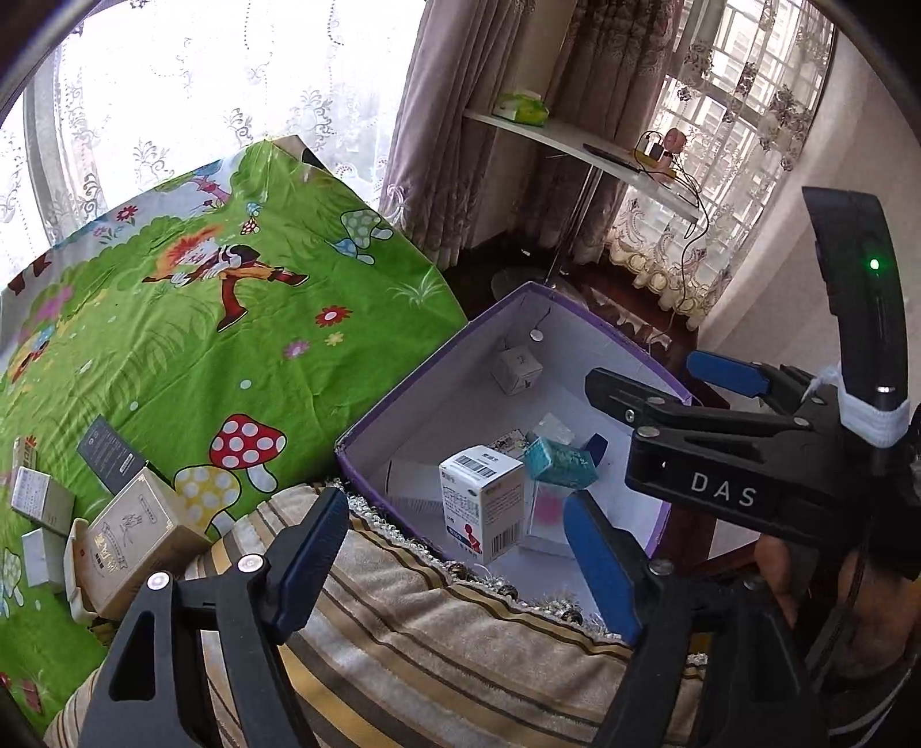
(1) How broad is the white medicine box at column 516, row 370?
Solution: ~5.5 centimetres.
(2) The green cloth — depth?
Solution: ~25.7 centimetres.
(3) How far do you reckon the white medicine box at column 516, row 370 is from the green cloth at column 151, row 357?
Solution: ~40.7 centimetres.
